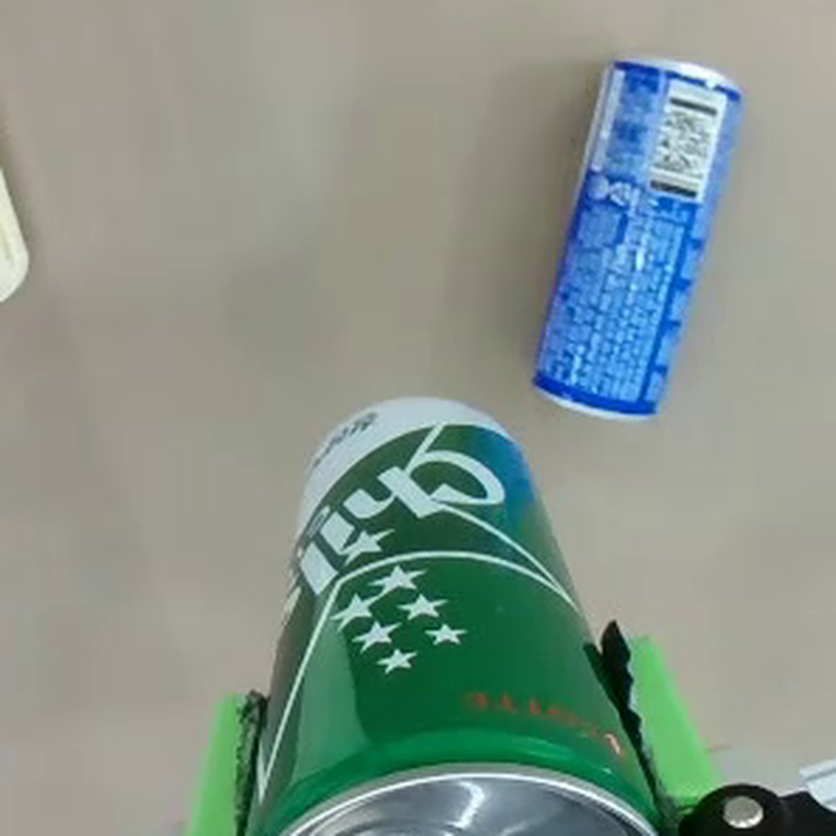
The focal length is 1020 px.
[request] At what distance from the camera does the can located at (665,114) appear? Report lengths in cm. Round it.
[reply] 34
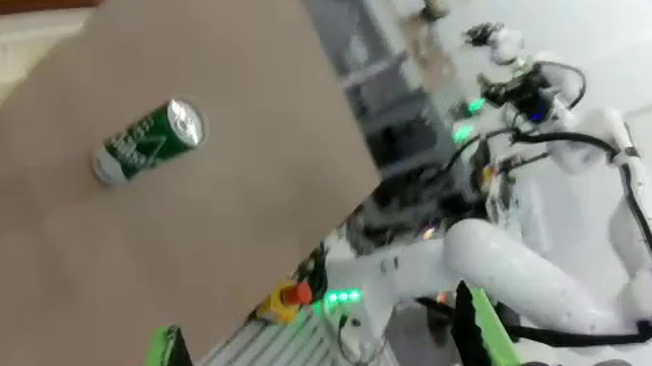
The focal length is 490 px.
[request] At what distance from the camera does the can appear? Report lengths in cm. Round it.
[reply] 44
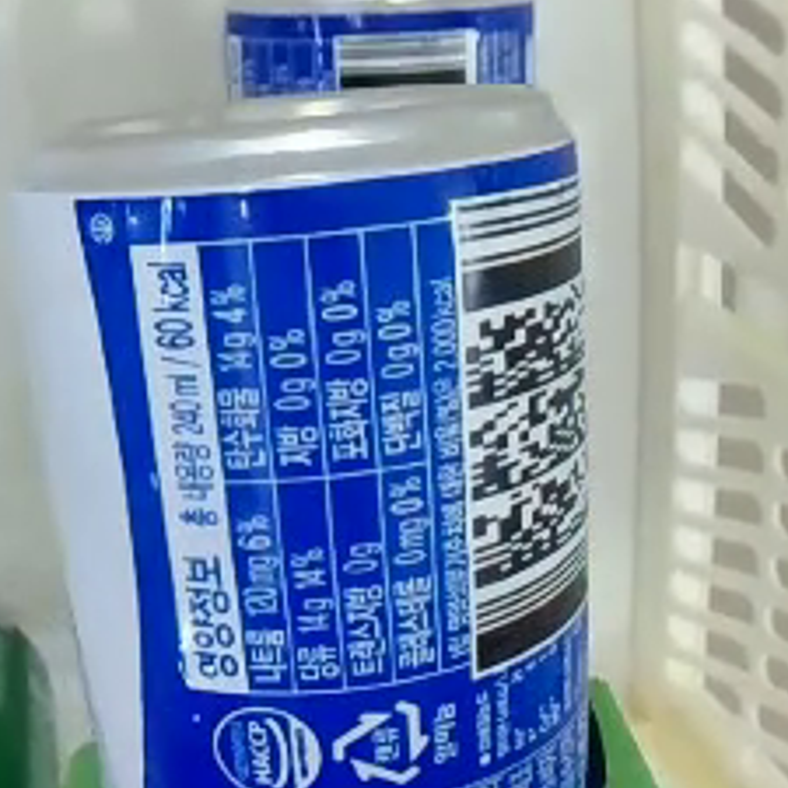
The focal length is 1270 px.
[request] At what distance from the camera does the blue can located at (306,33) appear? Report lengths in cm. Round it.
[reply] 19
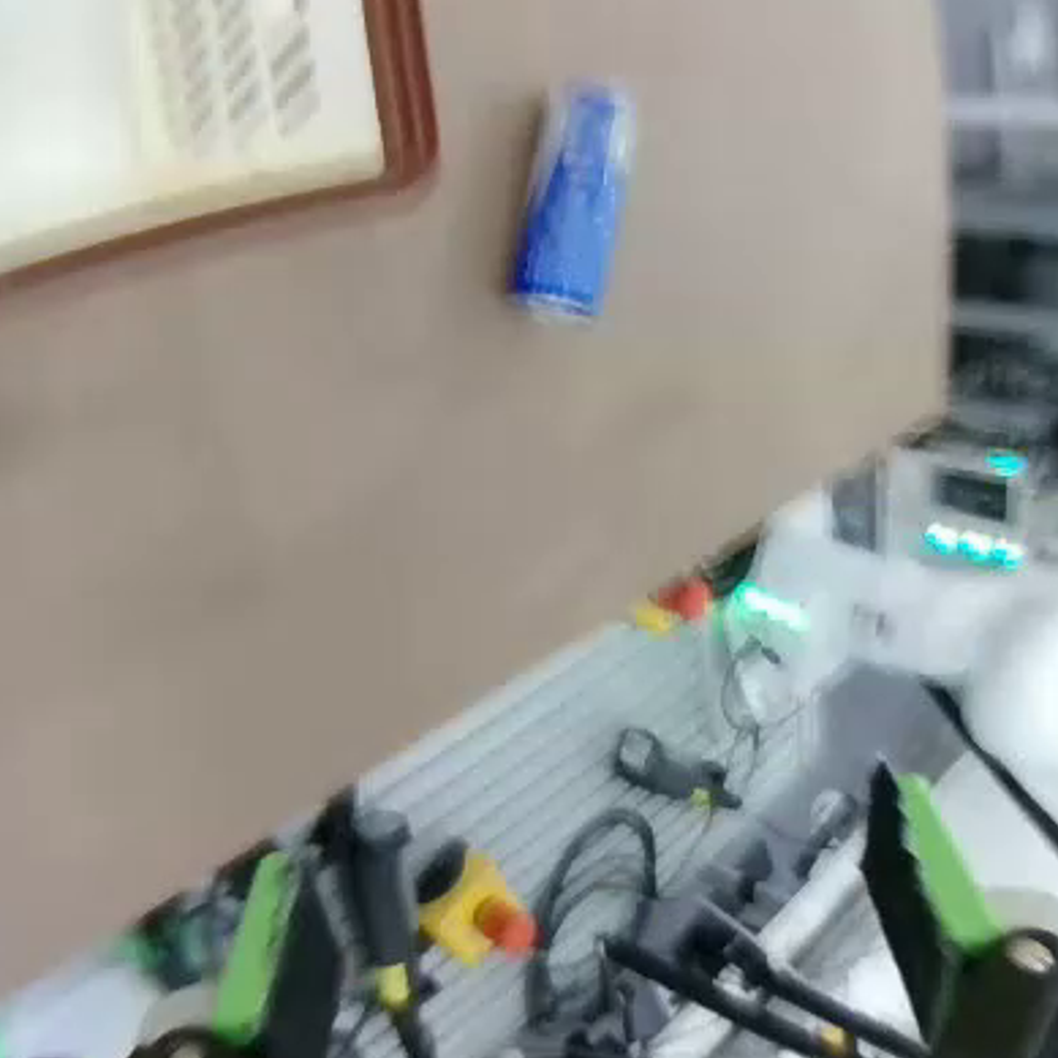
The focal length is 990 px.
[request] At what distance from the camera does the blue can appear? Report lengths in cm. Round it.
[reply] 53
